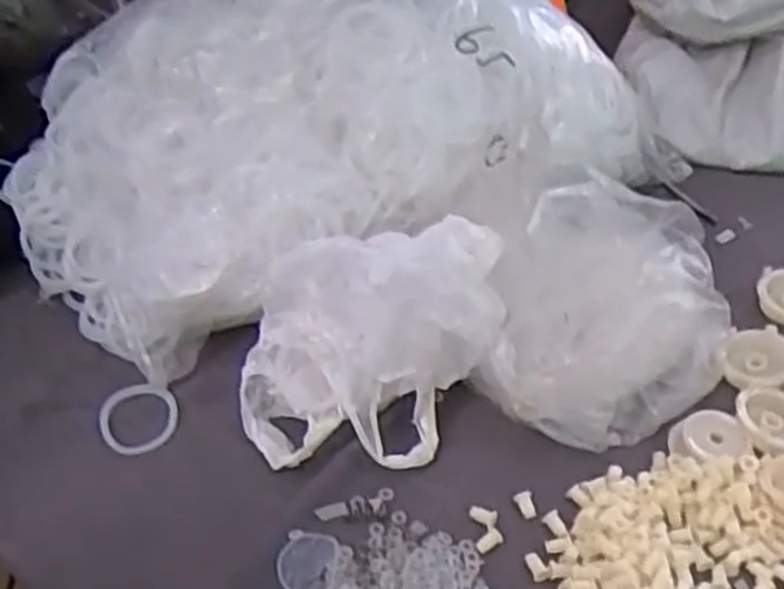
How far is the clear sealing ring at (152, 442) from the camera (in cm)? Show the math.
Endpoints: (97, 419), (179, 419)
Physical span: about 5.5 cm
Span in pixels = 179 - 97 = 82 px
Focal length: about 880 px
Depth = focal length * physical span / span in pixels = 880 * 5.5 / 82 = 59.0 cm
